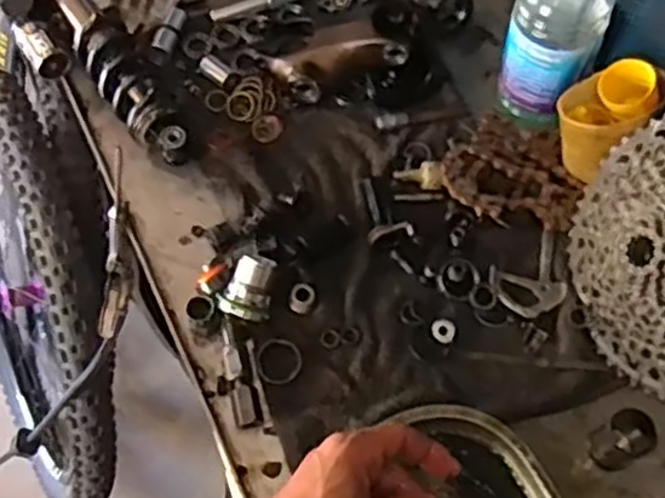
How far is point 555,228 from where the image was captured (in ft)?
2.156

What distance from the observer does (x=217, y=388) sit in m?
0.603

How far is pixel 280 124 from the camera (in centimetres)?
72.4

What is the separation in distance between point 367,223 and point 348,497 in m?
0.265

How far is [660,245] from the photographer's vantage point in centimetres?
52.8

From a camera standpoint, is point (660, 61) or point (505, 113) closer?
point (660, 61)

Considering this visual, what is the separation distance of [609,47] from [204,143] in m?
0.347

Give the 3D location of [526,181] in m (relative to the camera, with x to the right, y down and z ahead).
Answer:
(0.162, -0.057, 0.676)

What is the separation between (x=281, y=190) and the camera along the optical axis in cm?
68.6

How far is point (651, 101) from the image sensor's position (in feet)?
1.991

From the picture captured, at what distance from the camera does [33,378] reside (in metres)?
1.426

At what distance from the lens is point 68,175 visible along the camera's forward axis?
0.977 meters

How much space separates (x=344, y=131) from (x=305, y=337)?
200 millimetres

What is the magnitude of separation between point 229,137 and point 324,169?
0.089 meters

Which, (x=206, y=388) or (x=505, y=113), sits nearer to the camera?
(x=206, y=388)

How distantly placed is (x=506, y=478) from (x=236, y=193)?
318 mm

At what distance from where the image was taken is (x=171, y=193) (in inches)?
27.64

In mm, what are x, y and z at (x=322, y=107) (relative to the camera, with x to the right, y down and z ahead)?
(-10, -129, 728)

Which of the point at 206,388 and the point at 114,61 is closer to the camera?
the point at 206,388

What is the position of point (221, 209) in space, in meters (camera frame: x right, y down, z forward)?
(-0.097, -0.035, 0.687)

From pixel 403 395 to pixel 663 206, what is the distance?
0.744ft
